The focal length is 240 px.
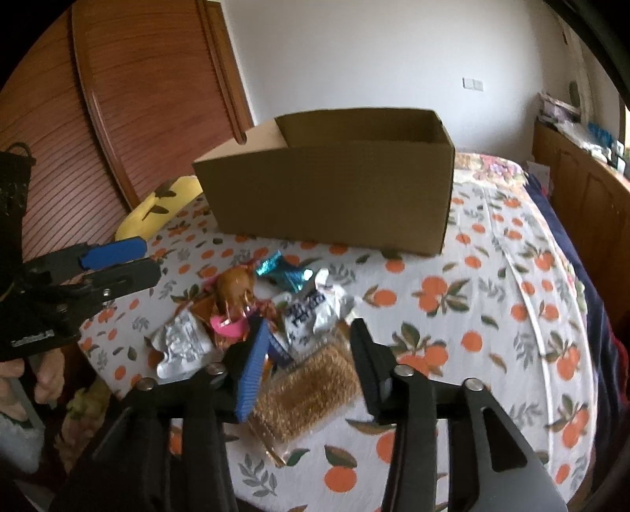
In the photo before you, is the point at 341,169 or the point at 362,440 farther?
the point at 341,169

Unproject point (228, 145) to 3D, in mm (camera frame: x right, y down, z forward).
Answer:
(-123, -178, 329)

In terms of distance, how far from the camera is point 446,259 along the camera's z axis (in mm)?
233

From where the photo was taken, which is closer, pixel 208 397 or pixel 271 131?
pixel 208 397

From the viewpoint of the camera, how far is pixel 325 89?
64.19 inches

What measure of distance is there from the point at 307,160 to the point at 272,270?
4.58 inches

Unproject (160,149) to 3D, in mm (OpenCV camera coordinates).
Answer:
(-570, -427, 733)

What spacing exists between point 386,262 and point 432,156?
12.1 centimetres

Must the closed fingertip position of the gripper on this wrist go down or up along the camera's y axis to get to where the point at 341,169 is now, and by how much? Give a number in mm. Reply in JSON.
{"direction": "up", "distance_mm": 121}

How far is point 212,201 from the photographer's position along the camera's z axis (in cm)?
31.1

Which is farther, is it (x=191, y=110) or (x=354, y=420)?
(x=191, y=110)

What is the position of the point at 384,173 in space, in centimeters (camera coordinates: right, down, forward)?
(6.8, -7.7, 19.8)

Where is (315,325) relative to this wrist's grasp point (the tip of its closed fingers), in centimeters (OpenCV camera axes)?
(0.5, 1.4, 5.6)

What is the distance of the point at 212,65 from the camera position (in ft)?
2.73

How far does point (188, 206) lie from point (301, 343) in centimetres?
43.6

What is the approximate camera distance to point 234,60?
1.53m

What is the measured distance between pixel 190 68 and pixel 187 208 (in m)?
0.83

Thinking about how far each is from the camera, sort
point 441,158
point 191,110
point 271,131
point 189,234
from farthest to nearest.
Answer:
point 191,110
point 271,131
point 189,234
point 441,158

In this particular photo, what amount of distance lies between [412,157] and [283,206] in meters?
0.15

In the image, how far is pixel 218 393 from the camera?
68mm

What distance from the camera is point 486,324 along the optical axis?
167mm

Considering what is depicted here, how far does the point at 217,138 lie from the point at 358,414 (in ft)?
3.96

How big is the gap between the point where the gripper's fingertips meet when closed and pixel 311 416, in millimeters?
62

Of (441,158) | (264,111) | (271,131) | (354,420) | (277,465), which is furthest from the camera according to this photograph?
(264,111)

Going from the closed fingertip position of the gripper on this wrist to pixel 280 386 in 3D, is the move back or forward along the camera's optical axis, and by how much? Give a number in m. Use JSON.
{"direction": "forward", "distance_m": 0.022}

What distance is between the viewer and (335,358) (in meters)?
0.15

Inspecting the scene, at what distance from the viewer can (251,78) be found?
1.71m
